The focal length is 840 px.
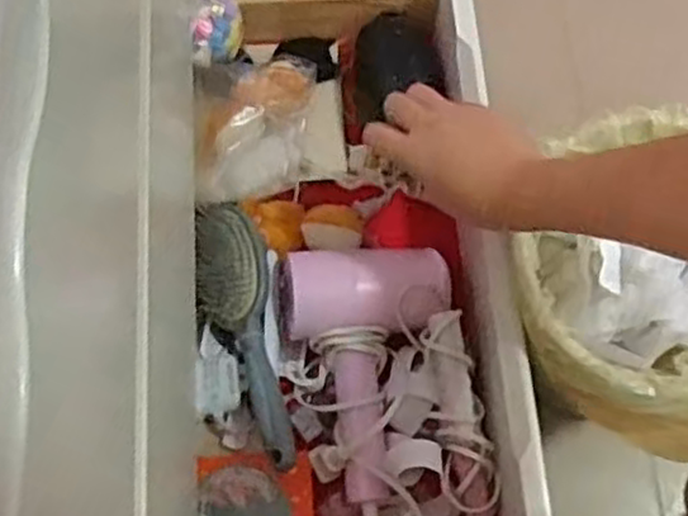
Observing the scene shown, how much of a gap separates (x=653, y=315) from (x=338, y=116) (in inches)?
12.91

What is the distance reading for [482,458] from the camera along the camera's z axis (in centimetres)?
63.0

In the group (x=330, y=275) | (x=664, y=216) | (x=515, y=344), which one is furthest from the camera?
(x=330, y=275)

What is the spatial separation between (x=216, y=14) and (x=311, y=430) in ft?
1.199

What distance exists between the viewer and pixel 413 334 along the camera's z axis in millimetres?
676

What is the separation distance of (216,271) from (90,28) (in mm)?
229

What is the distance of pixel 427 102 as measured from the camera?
0.573 metres

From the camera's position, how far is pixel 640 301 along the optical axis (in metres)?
0.634

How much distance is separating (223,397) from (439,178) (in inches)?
9.87

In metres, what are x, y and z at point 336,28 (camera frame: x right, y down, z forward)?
(-0.007, -0.217, 0.795)

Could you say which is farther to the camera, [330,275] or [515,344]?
[330,275]

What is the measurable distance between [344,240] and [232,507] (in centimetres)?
23.3

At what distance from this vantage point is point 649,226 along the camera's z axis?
0.439 meters

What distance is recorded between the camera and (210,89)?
737mm

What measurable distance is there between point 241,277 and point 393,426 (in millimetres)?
171

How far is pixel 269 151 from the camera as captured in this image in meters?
0.715

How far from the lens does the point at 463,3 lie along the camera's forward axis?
71.7 cm

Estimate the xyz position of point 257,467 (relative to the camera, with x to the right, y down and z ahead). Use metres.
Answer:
(-0.067, 0.163, 0.652)

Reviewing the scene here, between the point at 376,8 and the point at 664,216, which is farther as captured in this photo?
the point at 376,8

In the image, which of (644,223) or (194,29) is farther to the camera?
(194,29)

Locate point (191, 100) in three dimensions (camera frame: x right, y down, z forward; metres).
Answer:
(-0.131, -0.135, 0.725)

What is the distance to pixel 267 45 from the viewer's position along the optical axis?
0.804 m

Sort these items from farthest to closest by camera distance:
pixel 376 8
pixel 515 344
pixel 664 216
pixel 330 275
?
pixel 376 8 > pixel 330 275 > pixel 515 344 > pixel 664 216
